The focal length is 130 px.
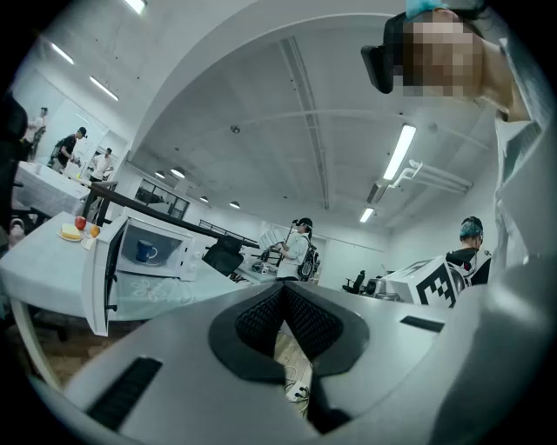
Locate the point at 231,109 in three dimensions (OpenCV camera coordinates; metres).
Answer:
(-1.013, -2.325, 2.198)

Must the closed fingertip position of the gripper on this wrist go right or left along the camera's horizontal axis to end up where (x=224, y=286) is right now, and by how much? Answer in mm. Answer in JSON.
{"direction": "left", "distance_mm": 373}

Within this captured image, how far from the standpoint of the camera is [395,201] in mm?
2964

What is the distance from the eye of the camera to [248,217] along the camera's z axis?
237.32 inches

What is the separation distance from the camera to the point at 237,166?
13.731ft

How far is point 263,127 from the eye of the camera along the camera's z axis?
2.54 meters

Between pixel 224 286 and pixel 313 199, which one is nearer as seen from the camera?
pixel 224 286

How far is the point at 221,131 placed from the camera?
281.8cm

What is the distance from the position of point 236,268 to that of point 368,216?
420.8 cm

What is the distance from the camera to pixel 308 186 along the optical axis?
423.8 centimetres

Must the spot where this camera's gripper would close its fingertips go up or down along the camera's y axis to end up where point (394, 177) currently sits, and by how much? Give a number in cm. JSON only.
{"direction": "up", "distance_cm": 81.6}

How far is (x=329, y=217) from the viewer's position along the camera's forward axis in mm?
5288

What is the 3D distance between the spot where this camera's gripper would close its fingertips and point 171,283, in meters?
0.71

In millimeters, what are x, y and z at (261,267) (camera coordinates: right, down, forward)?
(-213, 545, 1451)

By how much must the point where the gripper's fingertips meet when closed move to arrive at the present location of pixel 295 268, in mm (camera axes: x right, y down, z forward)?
(185, 552, 1473)

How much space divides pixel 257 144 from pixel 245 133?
0.41 meters

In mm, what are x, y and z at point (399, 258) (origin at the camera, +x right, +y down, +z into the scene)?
(3997, 1294, 3398)

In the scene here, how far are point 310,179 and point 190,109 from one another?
375.1 centimetres

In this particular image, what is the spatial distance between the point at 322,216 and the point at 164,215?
521.8cm

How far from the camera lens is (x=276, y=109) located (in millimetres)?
2064

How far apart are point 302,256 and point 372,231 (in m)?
4.62

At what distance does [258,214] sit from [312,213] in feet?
7.95

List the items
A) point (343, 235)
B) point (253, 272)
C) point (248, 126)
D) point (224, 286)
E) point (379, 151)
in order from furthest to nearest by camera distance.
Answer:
point (343, 235), point (248, 126), point (379, 151), point (253, 272), point (224, 286)

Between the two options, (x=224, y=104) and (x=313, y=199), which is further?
(x=313, y=199)

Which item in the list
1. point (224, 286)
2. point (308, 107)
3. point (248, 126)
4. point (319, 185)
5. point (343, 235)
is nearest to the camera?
point (224, 286)

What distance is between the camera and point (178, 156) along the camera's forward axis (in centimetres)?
411.7
